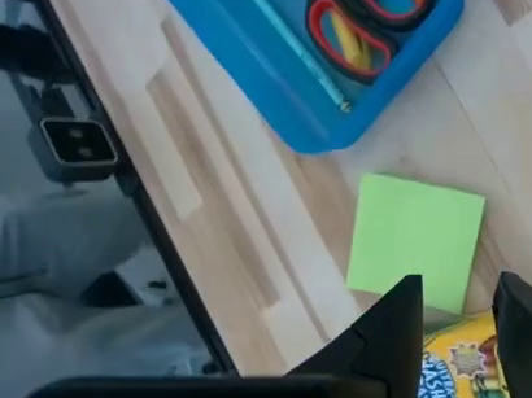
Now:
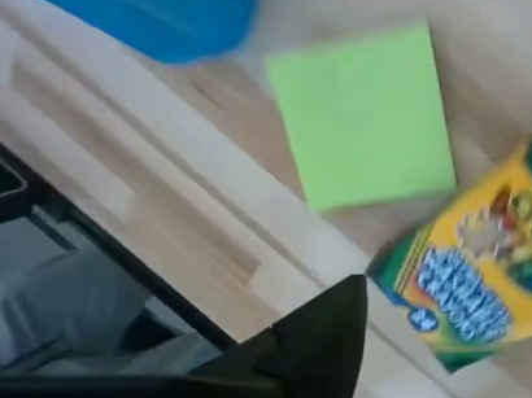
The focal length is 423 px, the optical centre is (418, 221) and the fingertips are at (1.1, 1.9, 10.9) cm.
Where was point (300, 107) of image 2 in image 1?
[374, 216]
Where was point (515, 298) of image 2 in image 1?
out of view
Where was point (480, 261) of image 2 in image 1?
[459, 377]
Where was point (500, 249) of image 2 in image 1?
[476, 375]
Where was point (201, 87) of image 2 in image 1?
[301, 162]
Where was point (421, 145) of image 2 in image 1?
[447, 276]
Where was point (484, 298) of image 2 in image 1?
out of view
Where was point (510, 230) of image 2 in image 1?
[488, 366]
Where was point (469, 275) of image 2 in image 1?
[447, 383]
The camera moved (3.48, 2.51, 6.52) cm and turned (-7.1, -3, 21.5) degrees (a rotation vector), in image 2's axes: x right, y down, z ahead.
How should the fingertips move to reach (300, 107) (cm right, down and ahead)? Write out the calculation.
In image 1: (374, 216)
Lens distortion: small
Corrected for the turn = (374, 216) rotated by (7.1, 3, -21.5) degrees = (387, 177)
Shift in x = 387 - 300 = 87 px
Pixels from centre = 387 - 418 = -31 px
Depth = (focal length · move right - pixels from centre · move ahead) / shift = (423 · 3.48 - (-31) · 6.52) / 87 = (1472.04 - (-202.12)) / 87 = 1674.16 / 87 = 19.2 cm
Right of the camera = (x - centre x) · depth / focal length = (300 - 418) · 19.2 / 423 = -5.4 cm
Down from the camera = (y - centre y) · depth / focal length = (107 - 221) · 19.2 / 423 = -5.2 cm
From the fingertips = (right, down, depth) - fingertips = (-5.4, -5.2, 19.2) - (1.1, 1.9, 10.9) = (-6.5, -7.1, 8.3) cm
If I closed now, would that point be between the fingertips? no
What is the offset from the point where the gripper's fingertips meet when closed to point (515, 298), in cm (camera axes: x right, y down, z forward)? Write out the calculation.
In image 1: out of view, so can't triangulate
Depth ≈ 18.3 cm
Right of the camera = (x - centre x) · depth / focal length = (515 - 418) · 18.3 / 423 = 4.2 cm
Down from the camera = (y - centre y) · depth / focal length = (298 - 221) · 18.3 / 423 = 3.3 cm
From the fingertips = (right, down, depth) - fingertips = (4.2, 3.3, 18.3) - (1.1, 1.9, 10.9) = (3.1, 1.4, 7.4) cm
If I closed now, would that point be between the fingertips? no
